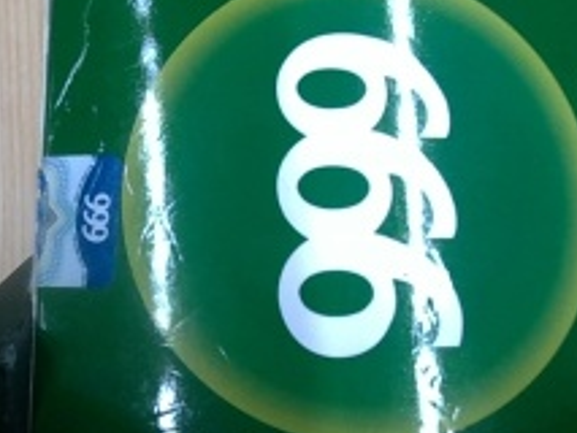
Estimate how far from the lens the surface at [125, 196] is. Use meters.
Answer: 0.075 meters.
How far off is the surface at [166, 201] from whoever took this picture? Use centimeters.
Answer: 7.4 centimeters.
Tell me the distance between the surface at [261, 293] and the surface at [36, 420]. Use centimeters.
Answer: 3.2 centimeters.
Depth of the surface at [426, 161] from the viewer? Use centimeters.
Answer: 7.6 centimeters.
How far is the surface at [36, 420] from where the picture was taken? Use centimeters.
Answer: 7.1 centimeters.
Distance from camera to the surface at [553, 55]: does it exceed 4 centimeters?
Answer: Yes.
